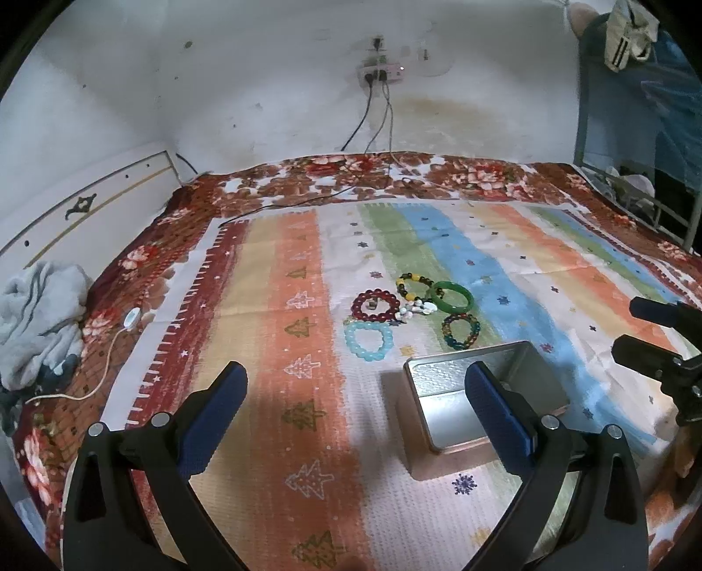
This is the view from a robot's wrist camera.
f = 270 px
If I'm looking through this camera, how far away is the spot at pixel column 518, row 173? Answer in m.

0.944

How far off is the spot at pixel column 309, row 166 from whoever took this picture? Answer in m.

1.012

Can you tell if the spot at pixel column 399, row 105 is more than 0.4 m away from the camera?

yep

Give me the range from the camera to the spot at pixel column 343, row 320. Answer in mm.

373

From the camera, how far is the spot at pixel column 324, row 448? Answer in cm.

21.7

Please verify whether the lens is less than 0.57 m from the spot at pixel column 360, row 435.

yep

